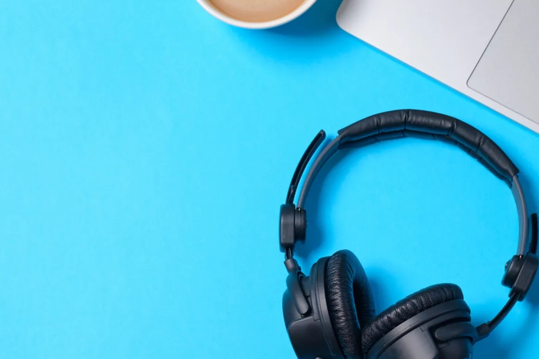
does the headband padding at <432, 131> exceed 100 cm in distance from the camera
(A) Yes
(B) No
(B)
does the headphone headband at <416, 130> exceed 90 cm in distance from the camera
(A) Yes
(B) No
(B)
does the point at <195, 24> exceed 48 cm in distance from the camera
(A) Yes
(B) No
(A)
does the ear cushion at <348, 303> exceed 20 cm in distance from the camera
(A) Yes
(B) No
(A)
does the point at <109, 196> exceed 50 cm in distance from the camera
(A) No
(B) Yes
(B)
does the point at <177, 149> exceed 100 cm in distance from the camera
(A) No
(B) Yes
(A)
